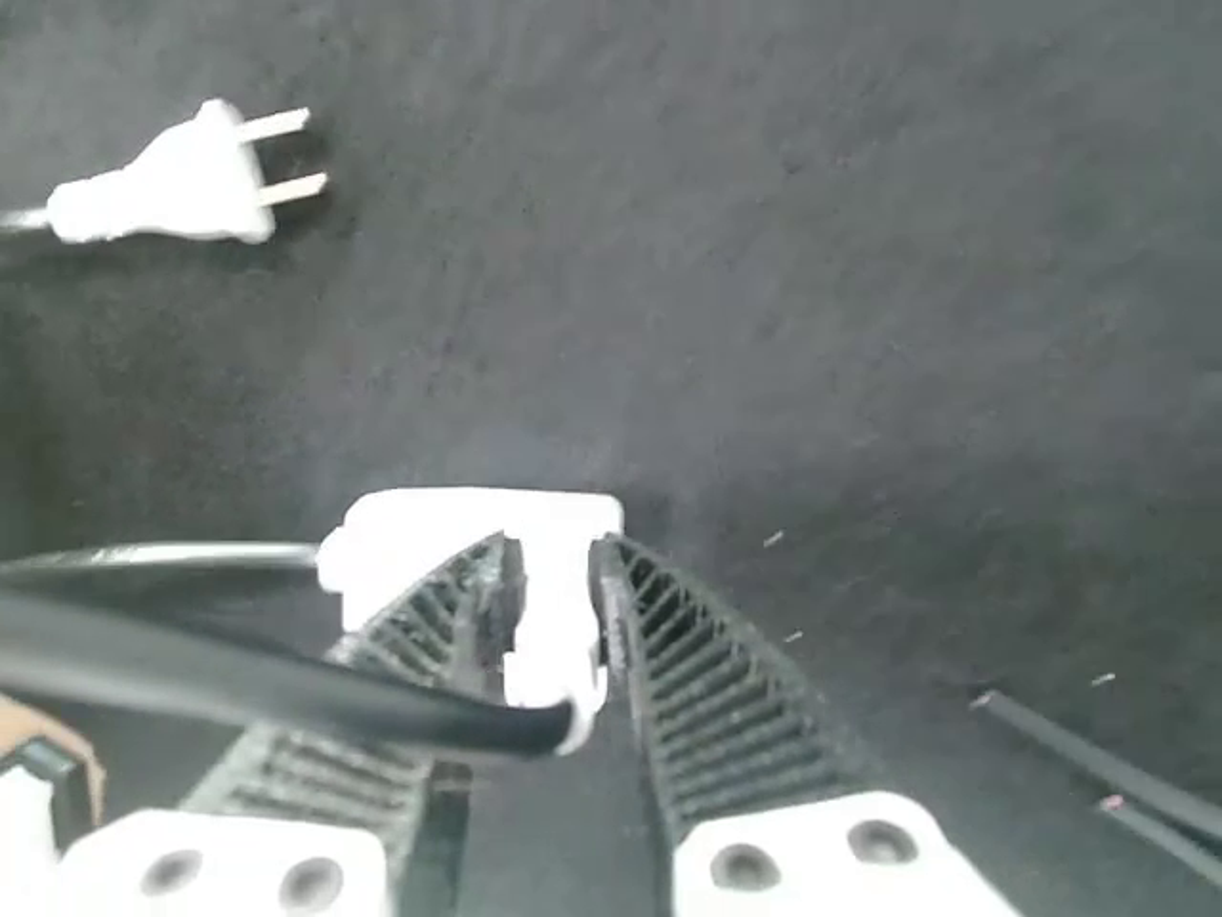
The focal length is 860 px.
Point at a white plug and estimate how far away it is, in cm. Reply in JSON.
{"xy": [193, 186], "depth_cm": 16.5}
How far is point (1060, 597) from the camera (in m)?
0.161
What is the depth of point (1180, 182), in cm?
15.5
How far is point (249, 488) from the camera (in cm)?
18.0
